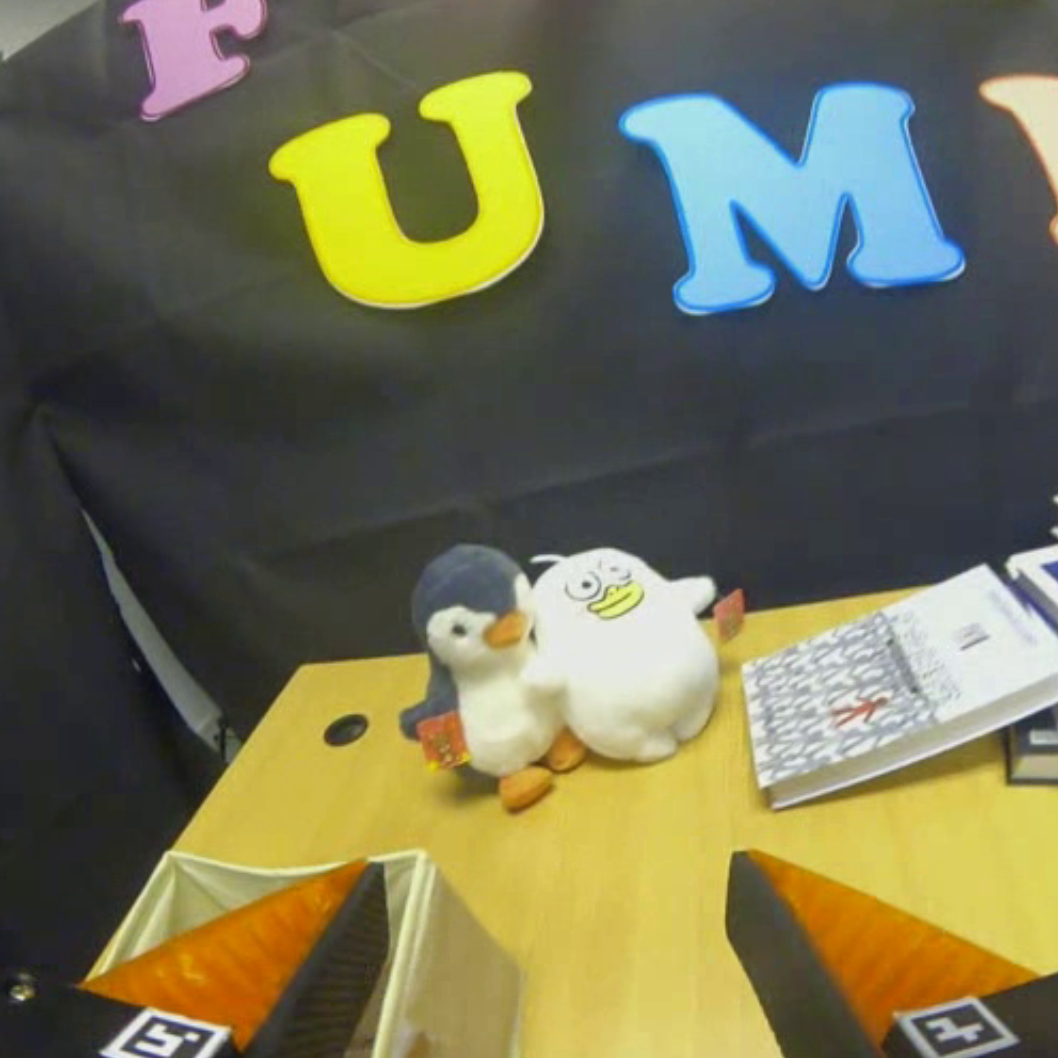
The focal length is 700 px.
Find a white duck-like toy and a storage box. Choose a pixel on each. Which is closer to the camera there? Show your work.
White duck-like toy: at (626, 653), depth: about 55.5 cm
Storage box: at (417, 1044), depth: about 26.3 cm
Compare the depths: 26.3 < 55.5
Closer to the camera: storage box
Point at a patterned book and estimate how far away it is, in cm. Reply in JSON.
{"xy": [909, 681], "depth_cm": 49.4}
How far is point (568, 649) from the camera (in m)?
0.560
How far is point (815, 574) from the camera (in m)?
0.861
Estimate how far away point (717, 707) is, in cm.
62.7
